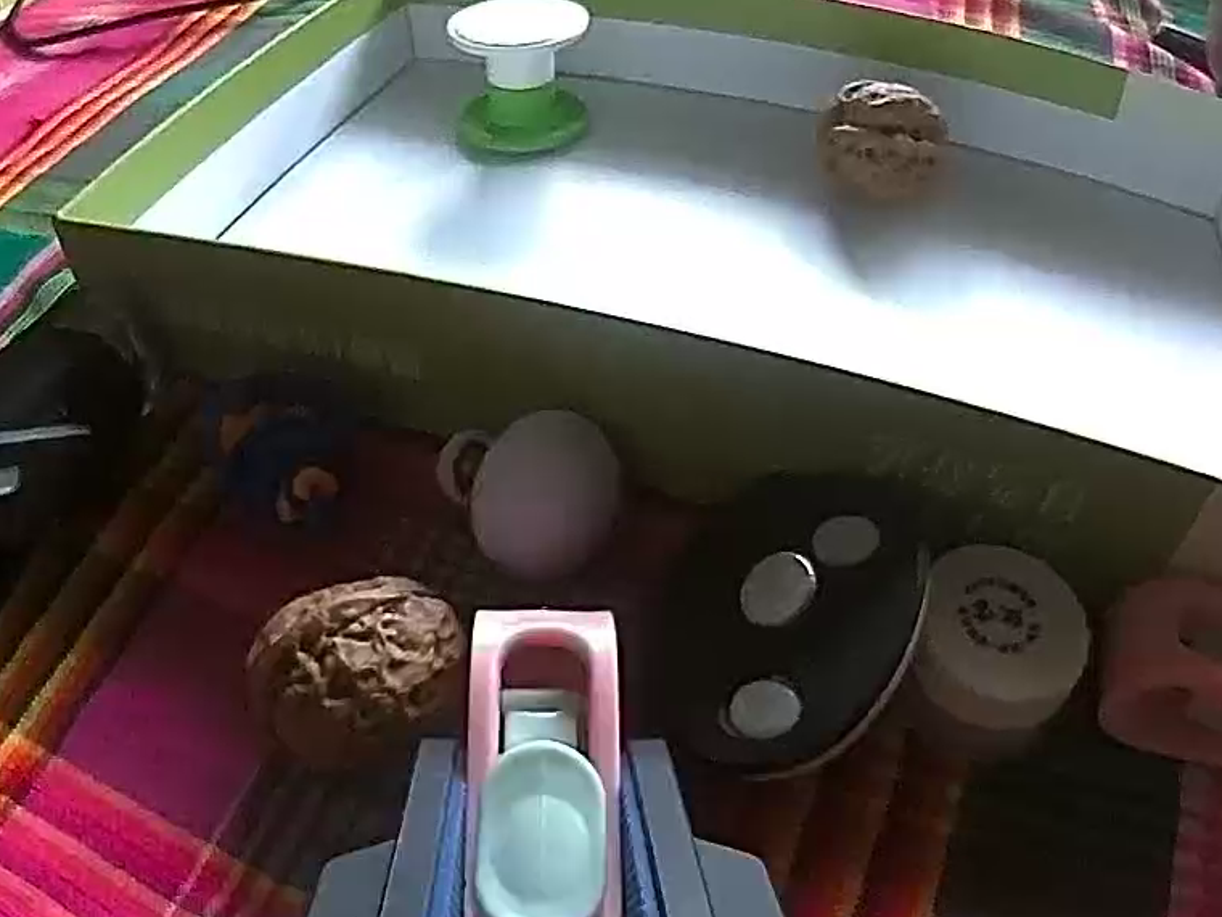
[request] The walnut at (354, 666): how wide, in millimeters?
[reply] 30 mm.
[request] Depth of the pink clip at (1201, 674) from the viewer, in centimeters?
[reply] 11.3 cm.
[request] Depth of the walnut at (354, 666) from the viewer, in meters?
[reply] 0.123 m.
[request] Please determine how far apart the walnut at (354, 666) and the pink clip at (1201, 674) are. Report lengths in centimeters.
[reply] 11.6 cm.
